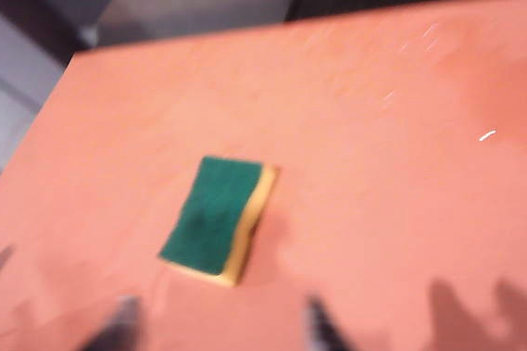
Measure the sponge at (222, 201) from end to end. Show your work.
Real size ≈ 10.2 cm
Edge pixels: (196, 274), (237, 160)
Size in pixels = √((237 − 196)² + (274 − 160)²) = 121 px
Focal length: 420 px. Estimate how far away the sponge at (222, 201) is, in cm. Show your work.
Distance from the camera = focal length × real size / size in pixels = 420 × 10.2 / 121 = 35.4 cm
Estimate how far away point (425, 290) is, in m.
0.282
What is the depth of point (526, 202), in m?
0.285
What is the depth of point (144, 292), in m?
0.377
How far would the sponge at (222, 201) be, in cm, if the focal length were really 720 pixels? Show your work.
Distance from the camera = focal length × real size / size in pixels = 720 × 10.2 / 121 = 60.7 cm
